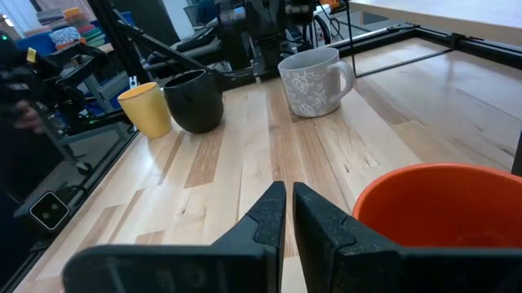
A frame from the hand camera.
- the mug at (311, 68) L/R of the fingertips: right
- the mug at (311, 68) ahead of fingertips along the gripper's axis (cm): 33
